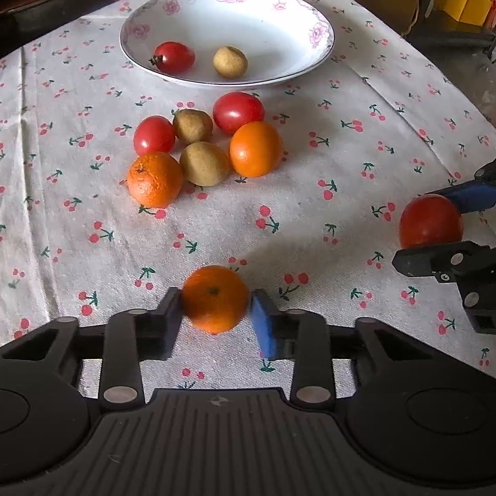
(1) Depth reading at the small brown fruit in centimetres? Roughly is fine. Tell me briefly.
Solution: The depth of the small brown fruit is 22 cm.
(2) The small orange: how wide in centimetres? Roughly is fine. Tell me briefly.
Solution: Measured across, the small orange comes to 3 cm.
(3) depth from camera for the tomato
In centimetres, please. Roughly is fine. Use a full sentence.
Solution: The z-distance from the camera to the tomato is 22 cm.
(4) How far apart, point to point, are the small orange at (215, 299) and the small brown fruit at (230, 61) in centimetres? Roughly is fine. Use a full sentence.
Solution: In the real scene, the small orange and the small brown fruit are separated by 17 cm, point to point.
(5) Say the depth of the small orange. In centimetres, please. Roughly is fine. Use a full sentence.
Solution: The small orange has a depth from the camera of 13 cm.
